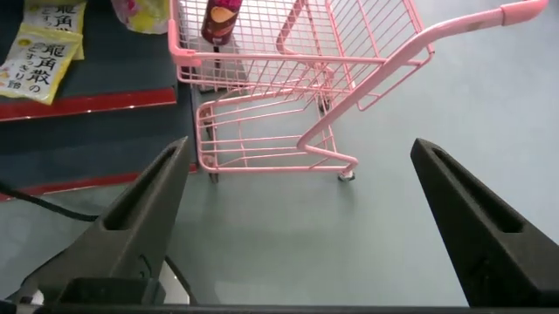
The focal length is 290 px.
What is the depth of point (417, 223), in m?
1.277
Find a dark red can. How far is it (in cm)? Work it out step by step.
Location: (222, 33)
Edge pixels: (205, 17), (234, 24)
Size in the image = √((234 − 205)² + (24 − 17)²) = 30 px
True size ≈ 6.2 cm
Distance = focal length × true size / size in the image = 290 × 6.2 / 30 = 59.9 cm
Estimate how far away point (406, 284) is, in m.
1.192
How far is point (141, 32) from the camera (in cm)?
73.1
